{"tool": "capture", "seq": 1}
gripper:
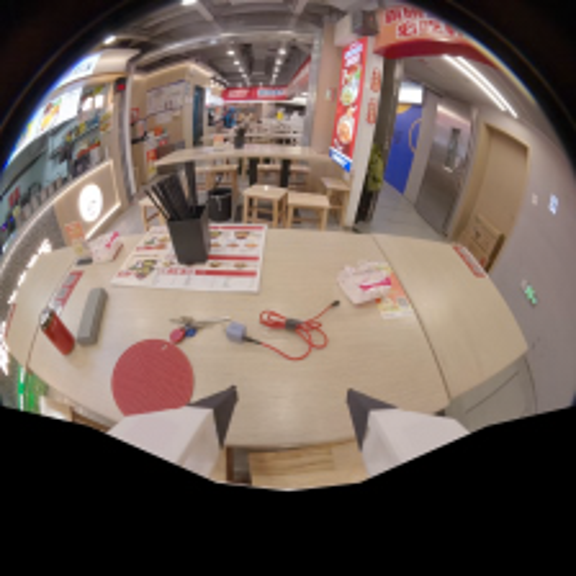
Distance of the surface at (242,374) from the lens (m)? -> 0.35 m
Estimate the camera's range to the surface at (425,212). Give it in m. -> 2.93 m
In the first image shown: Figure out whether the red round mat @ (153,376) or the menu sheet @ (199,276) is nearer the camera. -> the red round mat
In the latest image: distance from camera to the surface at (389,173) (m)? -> 3.77 m
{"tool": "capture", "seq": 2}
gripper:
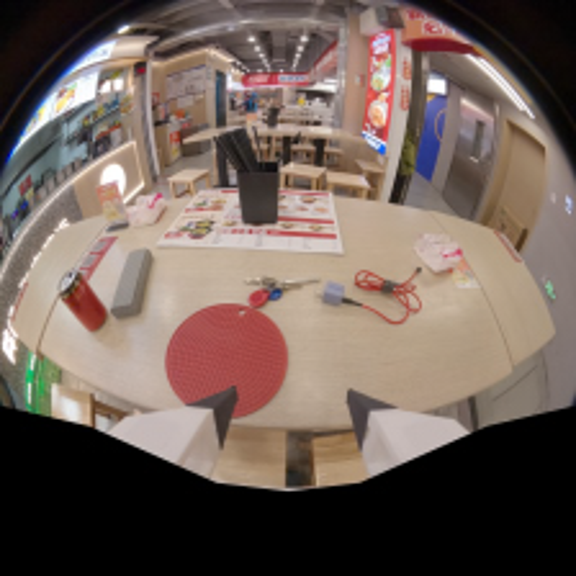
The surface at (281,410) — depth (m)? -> 0.24 m
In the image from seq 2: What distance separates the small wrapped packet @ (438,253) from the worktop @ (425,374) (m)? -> 0.26 m
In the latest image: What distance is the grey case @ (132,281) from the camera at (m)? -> 0.34 m
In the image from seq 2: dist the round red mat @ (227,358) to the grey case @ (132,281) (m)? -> 0.23 m
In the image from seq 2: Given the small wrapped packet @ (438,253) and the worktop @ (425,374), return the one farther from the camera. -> the small wrapped packet
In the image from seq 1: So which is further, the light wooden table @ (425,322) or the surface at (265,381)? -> the light wooden table @ (425,322)
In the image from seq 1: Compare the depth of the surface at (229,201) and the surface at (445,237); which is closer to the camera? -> the surface at (229,201)
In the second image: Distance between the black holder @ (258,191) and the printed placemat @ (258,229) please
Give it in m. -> 0.09 m
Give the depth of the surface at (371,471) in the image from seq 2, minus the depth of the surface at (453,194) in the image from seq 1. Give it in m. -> -2.16 m
